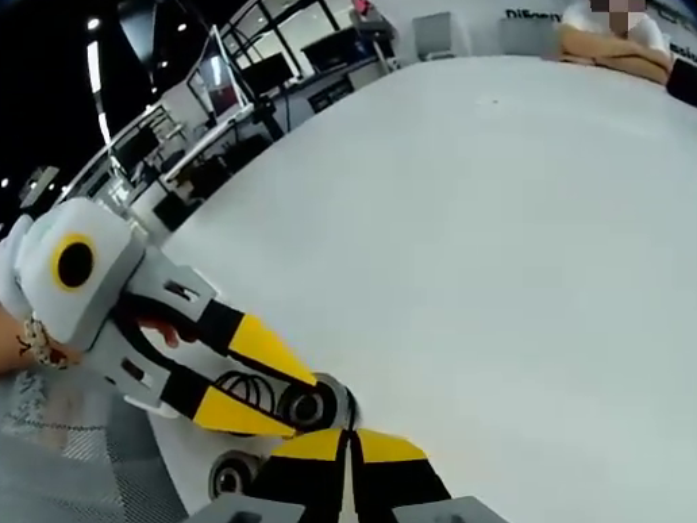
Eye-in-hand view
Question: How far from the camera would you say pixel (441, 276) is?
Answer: 17.5 centimeters.

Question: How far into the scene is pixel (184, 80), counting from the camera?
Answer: About 388.5 centimeters.

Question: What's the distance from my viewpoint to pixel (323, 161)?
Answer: Roughly 40.3 centimeters from the viewpoint.

